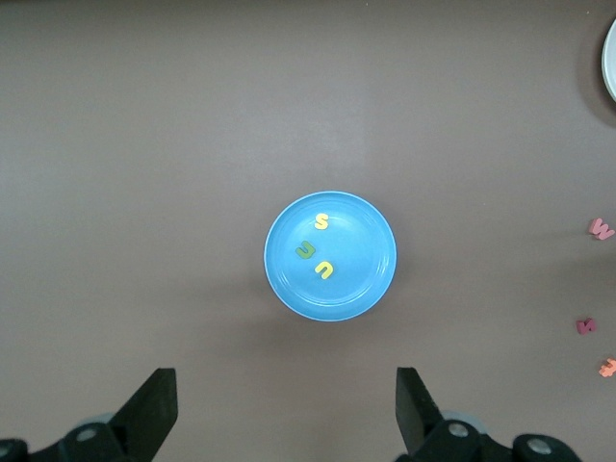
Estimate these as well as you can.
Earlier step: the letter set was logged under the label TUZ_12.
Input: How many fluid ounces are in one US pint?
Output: 16 fluid ounces
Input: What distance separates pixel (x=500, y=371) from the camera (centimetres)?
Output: 60.2 centimetres
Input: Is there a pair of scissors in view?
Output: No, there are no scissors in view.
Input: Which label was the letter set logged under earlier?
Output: TUZ_12
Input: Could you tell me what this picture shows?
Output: It shows a blue plate holding three small letters on a grey-brown surface, with more letters off to the right and two dark gripper fingers at the bottom.
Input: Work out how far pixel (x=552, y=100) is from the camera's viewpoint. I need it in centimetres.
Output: 56.0 centimetres
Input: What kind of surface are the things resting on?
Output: They are resting on a plain, smooth grey-brown surface.
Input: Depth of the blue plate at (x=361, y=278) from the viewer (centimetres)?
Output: 57.7 centimetres
